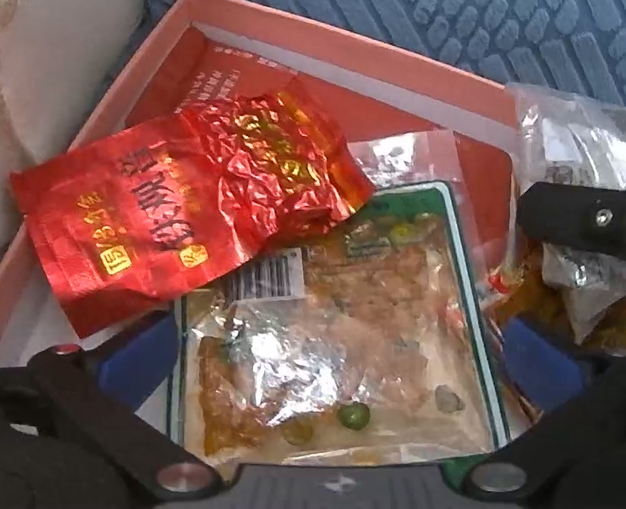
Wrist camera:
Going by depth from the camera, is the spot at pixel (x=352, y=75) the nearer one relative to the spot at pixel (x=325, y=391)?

No.

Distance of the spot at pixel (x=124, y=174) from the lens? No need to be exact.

About 7 inches.

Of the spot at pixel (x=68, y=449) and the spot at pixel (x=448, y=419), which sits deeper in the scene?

The spot at pixel (x=448, y=419).

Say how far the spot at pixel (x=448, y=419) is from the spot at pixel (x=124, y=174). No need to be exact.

About 5 inches.

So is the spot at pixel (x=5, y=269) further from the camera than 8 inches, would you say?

No.

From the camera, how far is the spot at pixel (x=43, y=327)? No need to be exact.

About 6 inches.

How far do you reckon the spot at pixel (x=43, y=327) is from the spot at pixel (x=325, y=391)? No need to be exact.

About 4 inches.

